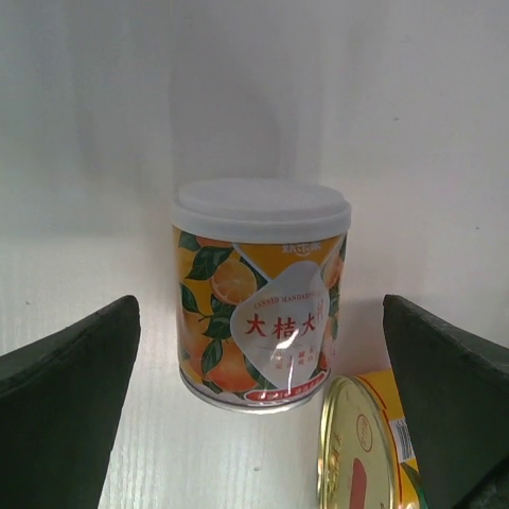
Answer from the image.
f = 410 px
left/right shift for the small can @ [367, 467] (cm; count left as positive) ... -5.2
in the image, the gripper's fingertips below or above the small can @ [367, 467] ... above
